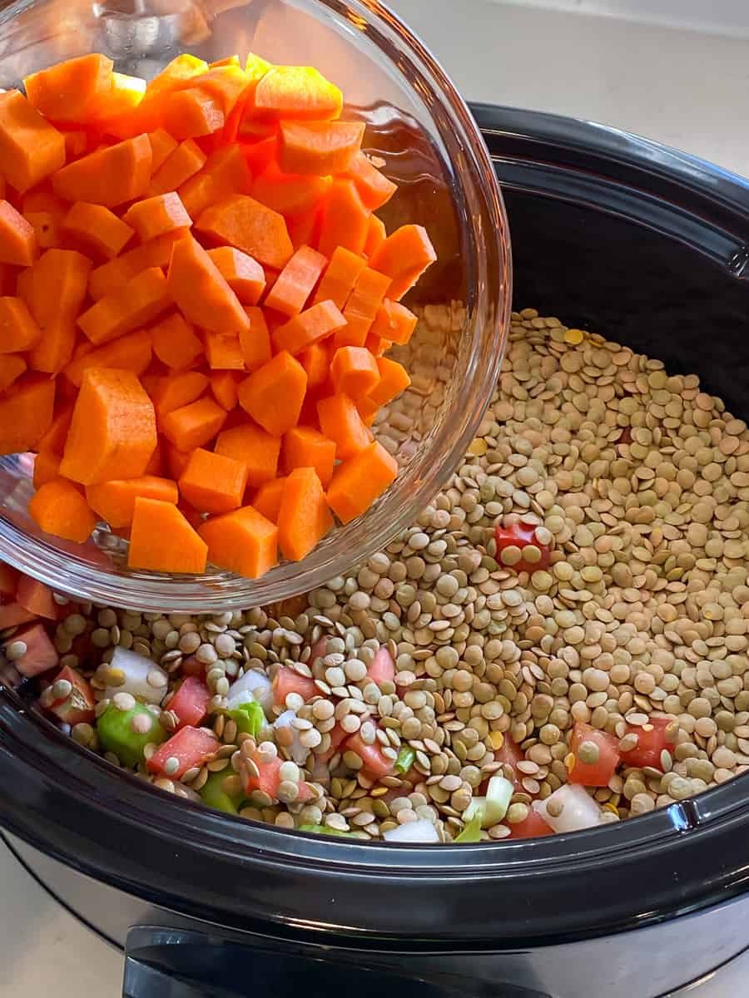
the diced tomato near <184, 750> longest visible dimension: 1.8 centimetres
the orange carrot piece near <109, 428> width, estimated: 1.9 centimetres
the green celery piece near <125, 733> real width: 1.7 centimetres
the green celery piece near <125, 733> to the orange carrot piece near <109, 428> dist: 8.2 centimetres
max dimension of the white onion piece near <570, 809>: 1.7 centimetres
